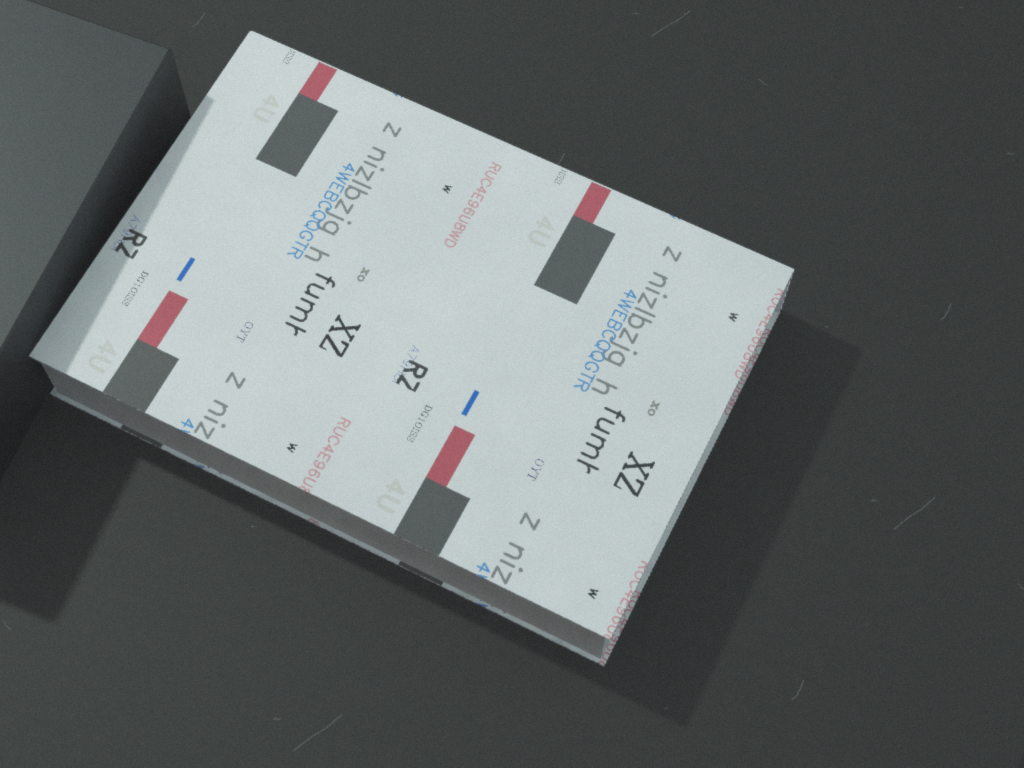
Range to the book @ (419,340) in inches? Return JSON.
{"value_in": 24.0}
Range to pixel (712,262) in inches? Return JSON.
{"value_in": 24.5}
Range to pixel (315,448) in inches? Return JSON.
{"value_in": 23.3}
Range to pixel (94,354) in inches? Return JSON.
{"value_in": 23.8}
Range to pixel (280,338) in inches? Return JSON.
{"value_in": 24.0}
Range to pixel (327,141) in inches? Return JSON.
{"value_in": 25.2}
